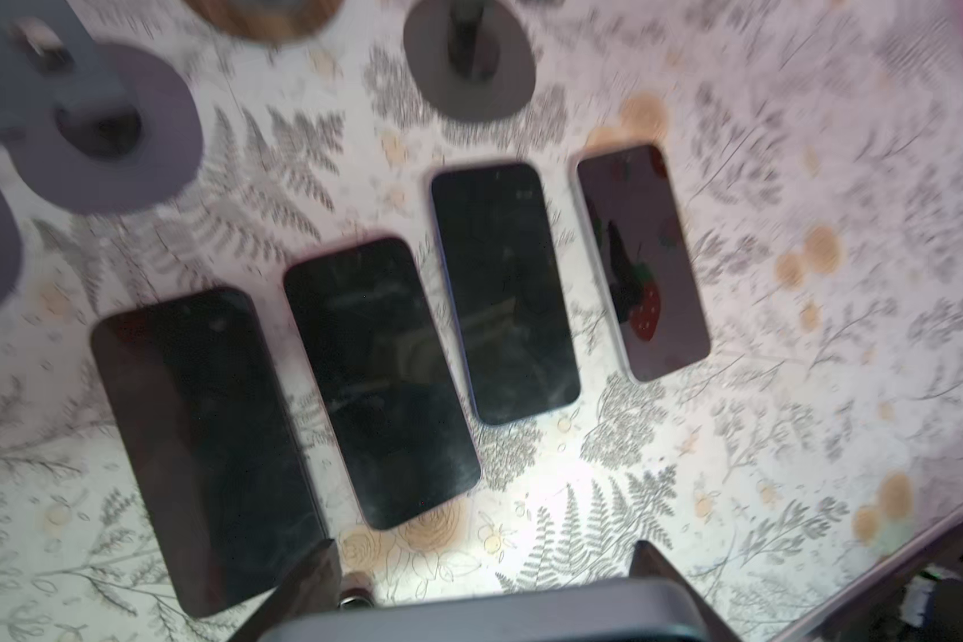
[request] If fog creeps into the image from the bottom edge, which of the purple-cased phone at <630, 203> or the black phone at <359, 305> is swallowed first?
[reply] The black phone.
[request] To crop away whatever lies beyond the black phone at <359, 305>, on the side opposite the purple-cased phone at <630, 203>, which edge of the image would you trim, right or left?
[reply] Left.
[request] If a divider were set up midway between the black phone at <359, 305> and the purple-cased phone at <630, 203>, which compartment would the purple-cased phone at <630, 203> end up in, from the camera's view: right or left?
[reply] Right.
